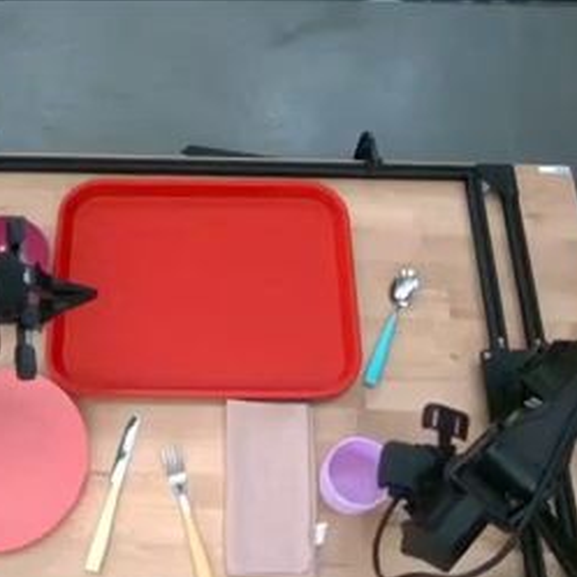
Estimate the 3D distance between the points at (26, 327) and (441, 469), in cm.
49.0
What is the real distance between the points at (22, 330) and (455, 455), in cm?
50.2
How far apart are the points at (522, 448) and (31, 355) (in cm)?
50.3
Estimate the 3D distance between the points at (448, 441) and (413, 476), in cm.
8.4
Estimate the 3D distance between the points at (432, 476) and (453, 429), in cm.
8.2
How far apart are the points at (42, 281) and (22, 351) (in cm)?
8.1
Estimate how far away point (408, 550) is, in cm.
83.0
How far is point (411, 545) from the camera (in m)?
0.831
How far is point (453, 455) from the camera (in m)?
0.822
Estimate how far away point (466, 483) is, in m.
0.737
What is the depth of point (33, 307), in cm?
82.2
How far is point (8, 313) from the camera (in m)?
0.795
